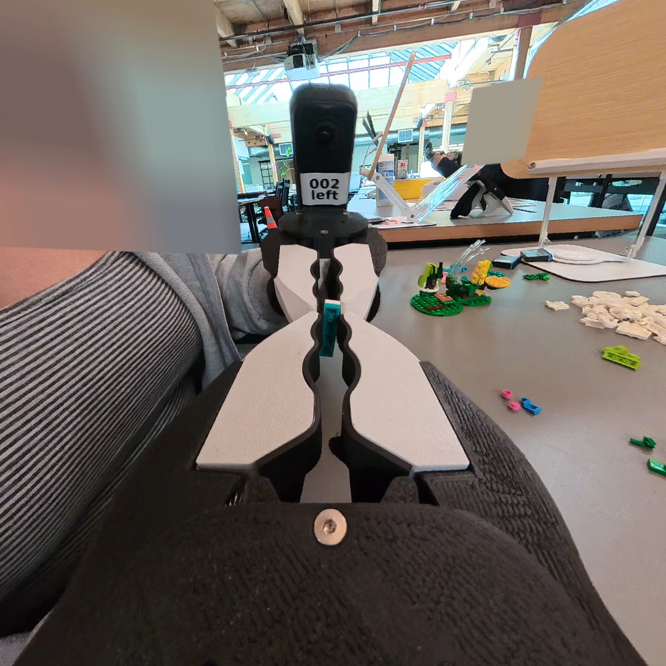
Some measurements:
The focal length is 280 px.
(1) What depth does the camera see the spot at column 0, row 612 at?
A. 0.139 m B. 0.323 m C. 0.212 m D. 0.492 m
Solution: A
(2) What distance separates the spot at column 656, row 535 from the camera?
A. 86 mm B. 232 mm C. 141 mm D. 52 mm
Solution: C
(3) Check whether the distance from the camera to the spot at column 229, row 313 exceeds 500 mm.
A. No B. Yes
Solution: A
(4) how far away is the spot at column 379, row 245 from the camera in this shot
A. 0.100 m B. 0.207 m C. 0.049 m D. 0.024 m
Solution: B
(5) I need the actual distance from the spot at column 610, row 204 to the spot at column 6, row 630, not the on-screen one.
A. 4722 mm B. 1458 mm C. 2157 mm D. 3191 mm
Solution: D
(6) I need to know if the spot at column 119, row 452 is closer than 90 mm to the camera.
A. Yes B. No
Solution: B
